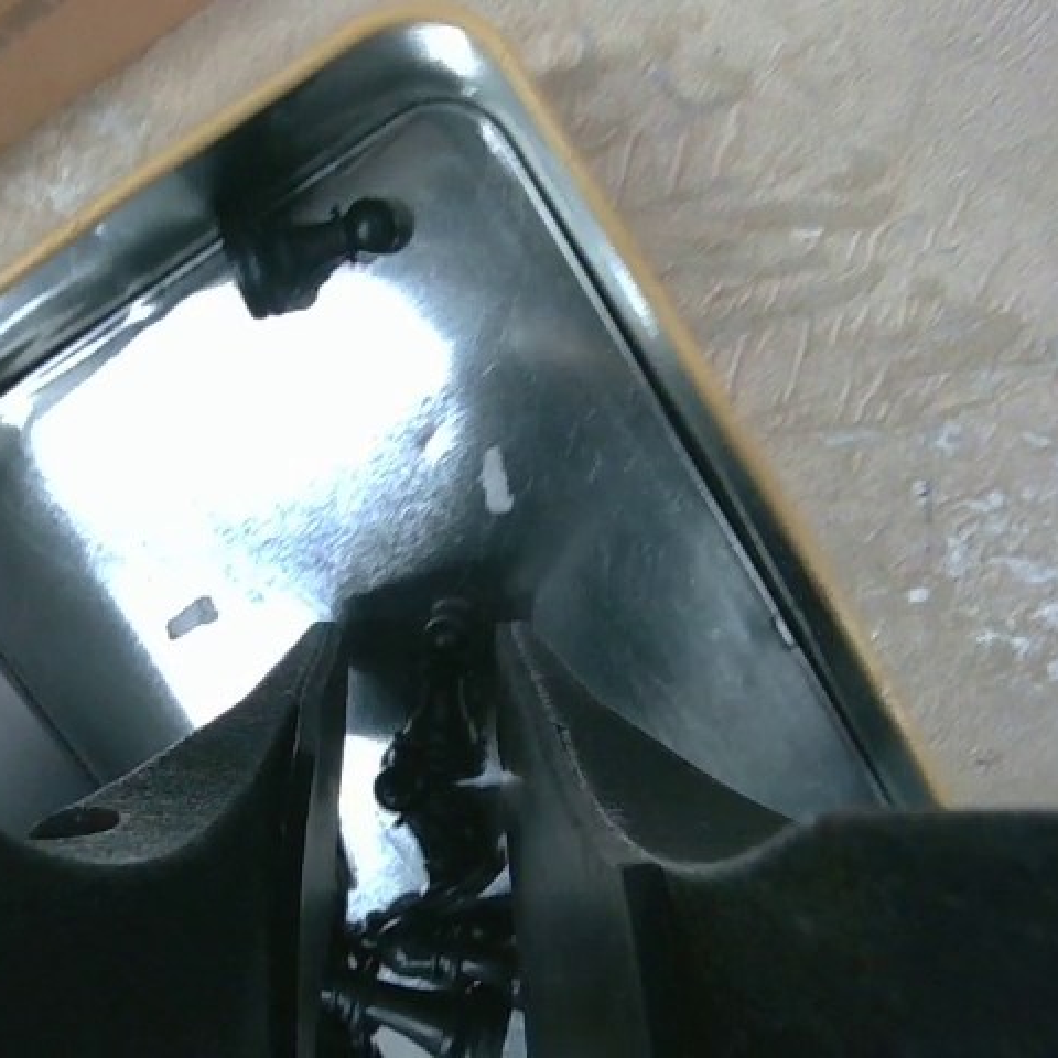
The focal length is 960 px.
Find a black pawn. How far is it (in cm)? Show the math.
Location: (285, 254)
Opposite edges: (236, 272), (409, 241)
Size in pixels = √((409 - 236)² + (272 - 241)²) = 176 px
True size ≈ 2.5 cm
Depth = focal length · true size / size in pixels = 960 · 2.5 / 176 = 13.6 cm
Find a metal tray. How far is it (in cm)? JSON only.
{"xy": [1, 578], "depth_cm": 15.7}
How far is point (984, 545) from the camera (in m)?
0.145
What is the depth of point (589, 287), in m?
0.137
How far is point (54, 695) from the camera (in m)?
0.161
